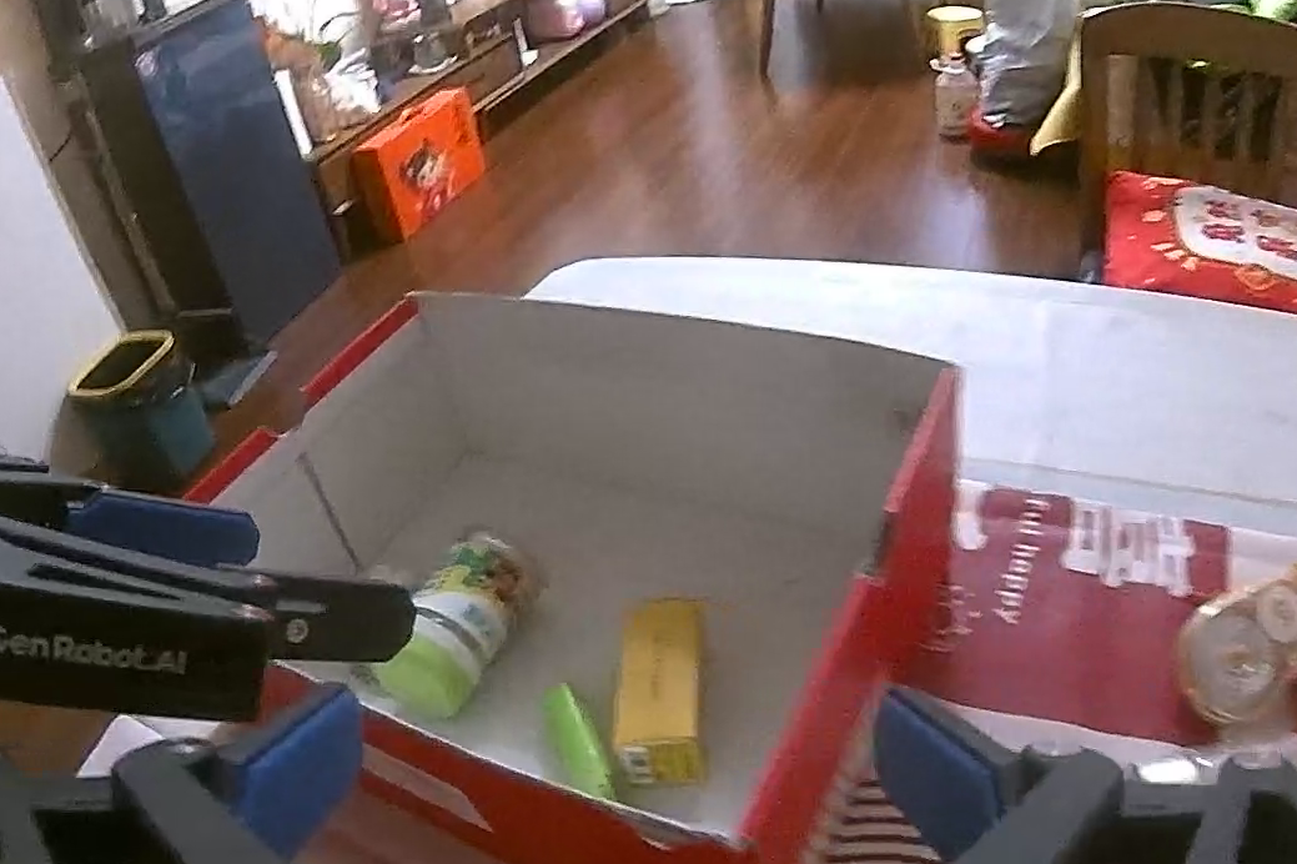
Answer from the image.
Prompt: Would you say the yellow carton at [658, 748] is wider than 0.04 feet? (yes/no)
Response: yes

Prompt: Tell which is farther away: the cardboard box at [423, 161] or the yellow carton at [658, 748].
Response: cardboard box

